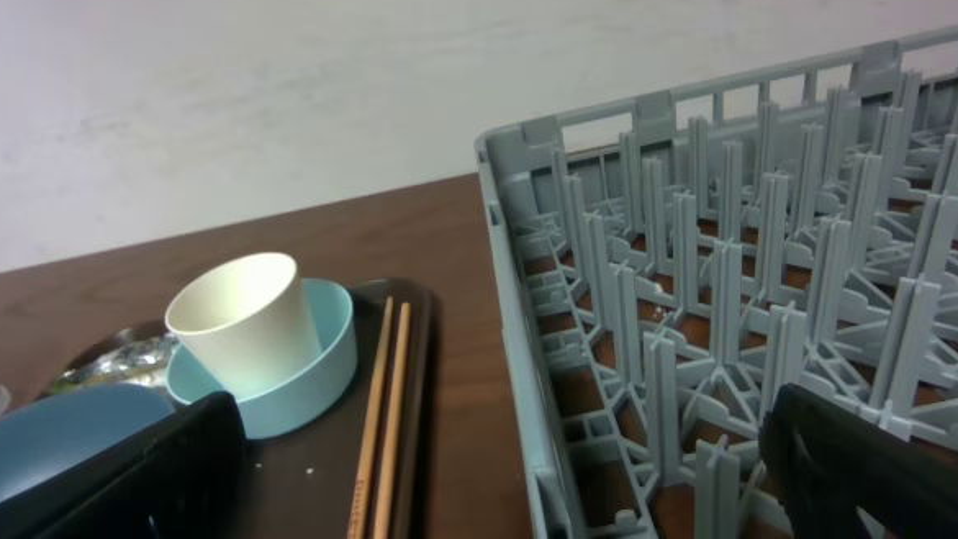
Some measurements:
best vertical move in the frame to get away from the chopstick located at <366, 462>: up
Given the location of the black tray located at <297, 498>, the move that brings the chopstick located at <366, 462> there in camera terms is 36 mm left, 18 mm down and 5 mm back.
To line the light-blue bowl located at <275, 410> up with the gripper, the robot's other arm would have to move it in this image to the right.
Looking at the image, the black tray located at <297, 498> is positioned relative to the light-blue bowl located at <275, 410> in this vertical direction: down.
